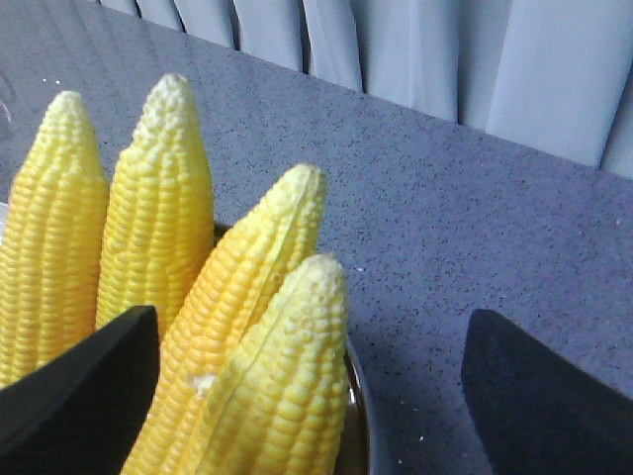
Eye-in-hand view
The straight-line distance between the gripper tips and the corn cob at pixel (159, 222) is 0.094 m.
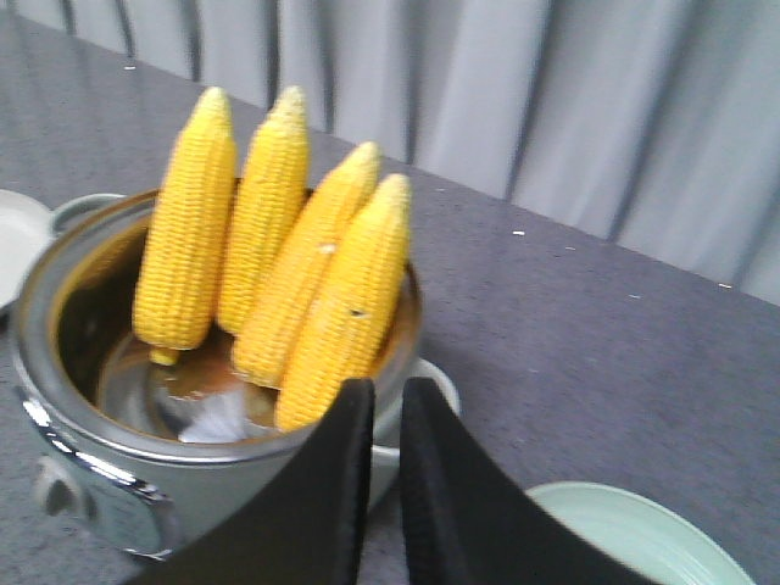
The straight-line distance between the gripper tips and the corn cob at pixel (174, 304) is 0.313 m.
